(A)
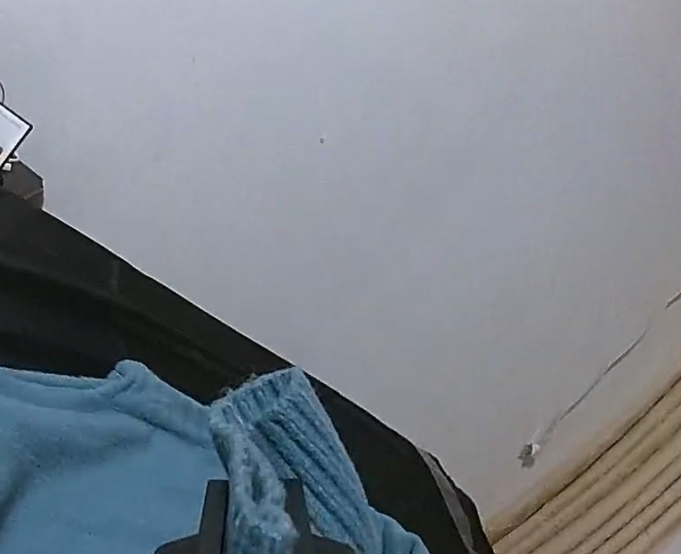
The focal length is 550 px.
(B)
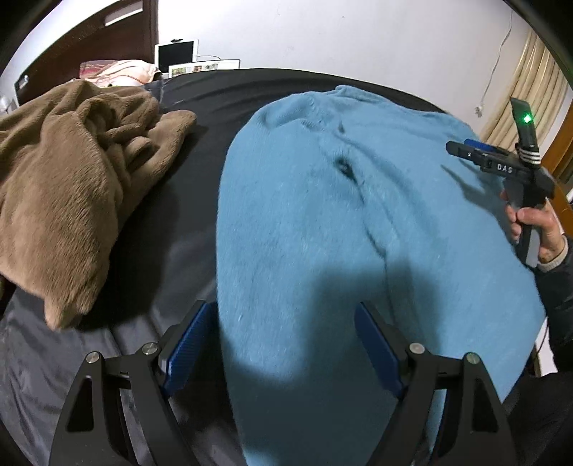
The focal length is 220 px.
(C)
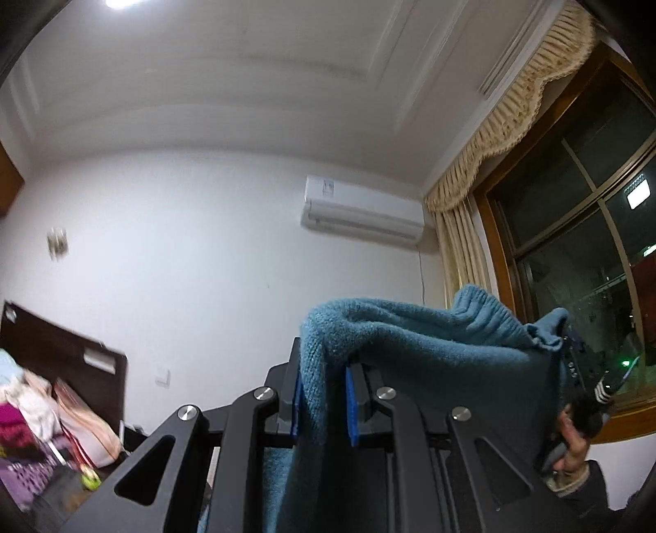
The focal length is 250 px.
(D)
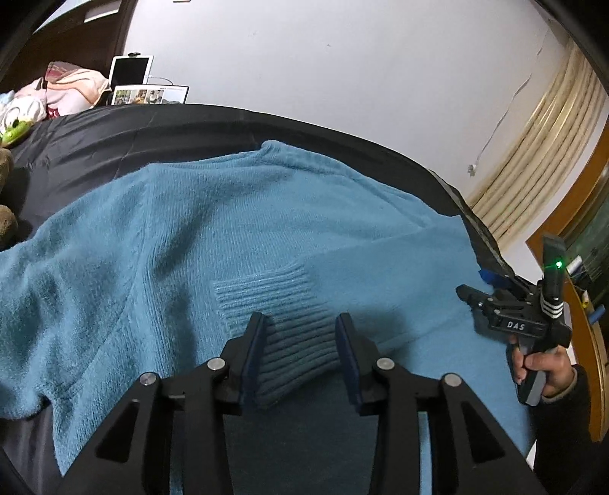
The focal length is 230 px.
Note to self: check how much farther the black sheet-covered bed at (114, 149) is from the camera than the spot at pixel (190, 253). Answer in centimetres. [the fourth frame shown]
approximately 5.1cm
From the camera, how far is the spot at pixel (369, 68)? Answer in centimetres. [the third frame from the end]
approximately 73.1cm
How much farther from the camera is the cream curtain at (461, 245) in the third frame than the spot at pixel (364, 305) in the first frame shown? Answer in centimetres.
36.4cm
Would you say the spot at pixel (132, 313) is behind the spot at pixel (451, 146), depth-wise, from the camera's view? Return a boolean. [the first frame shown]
false
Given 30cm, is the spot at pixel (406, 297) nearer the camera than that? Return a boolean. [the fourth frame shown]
true
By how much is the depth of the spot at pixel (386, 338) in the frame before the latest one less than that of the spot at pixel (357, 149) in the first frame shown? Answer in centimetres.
90.9cm
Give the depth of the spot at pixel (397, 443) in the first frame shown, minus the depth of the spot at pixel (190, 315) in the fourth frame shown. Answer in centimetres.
61.1cm
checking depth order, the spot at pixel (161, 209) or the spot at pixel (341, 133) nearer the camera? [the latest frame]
the spot at pixel (161, 209)
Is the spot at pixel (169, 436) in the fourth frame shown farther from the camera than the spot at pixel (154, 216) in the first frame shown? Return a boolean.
false
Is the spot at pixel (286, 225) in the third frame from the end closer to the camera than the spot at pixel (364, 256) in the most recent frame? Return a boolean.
true
